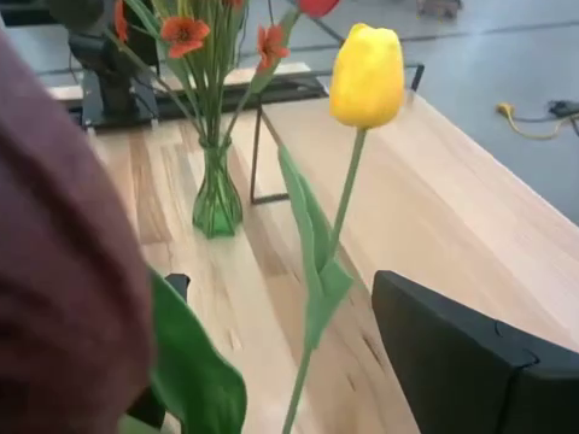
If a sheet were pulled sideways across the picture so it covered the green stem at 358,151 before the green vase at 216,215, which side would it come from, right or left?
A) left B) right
B)
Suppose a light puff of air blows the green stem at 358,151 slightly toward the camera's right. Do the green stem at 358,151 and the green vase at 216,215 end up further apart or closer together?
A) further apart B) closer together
A)
